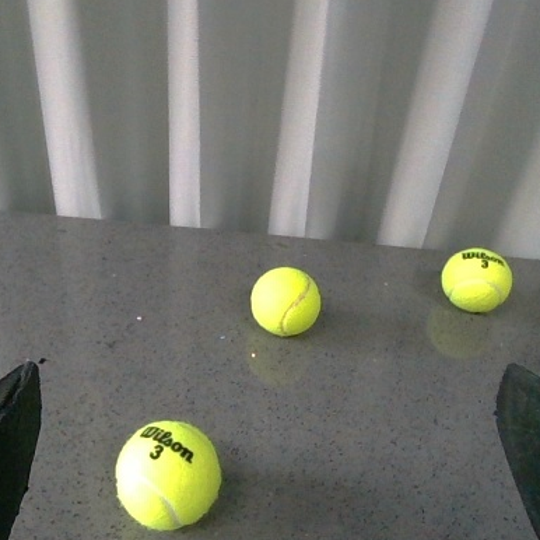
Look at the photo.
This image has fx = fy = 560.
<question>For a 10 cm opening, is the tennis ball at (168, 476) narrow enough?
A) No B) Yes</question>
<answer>B</answer>
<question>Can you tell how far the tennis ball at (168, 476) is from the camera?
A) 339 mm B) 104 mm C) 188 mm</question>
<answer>A</answer>
